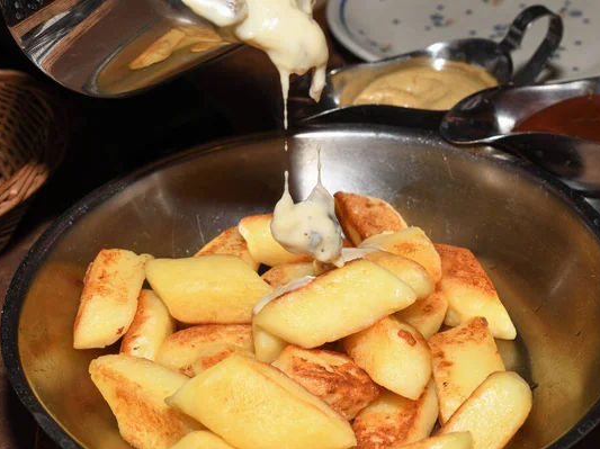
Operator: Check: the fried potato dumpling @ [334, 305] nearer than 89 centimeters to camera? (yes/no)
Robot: Yes
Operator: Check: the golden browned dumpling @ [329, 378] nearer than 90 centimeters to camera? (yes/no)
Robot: Yes
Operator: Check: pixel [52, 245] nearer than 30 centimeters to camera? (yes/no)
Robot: No
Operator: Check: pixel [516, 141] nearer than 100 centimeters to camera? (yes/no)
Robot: Yes
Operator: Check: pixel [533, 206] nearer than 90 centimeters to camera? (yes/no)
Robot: Yes
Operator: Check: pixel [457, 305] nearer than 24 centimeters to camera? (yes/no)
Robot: No
